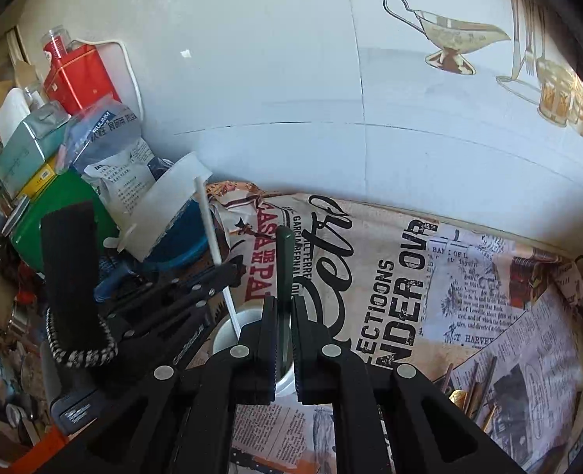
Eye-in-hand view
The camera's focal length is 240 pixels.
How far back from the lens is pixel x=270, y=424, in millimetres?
219 millimetres
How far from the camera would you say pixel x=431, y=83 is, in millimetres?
182 millimetres
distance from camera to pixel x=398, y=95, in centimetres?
21.0 centimetres
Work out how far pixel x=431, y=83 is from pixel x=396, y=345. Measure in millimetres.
300 millimetres
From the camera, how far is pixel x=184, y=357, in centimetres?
10.2 centimetres
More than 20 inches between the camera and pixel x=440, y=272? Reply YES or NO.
NO
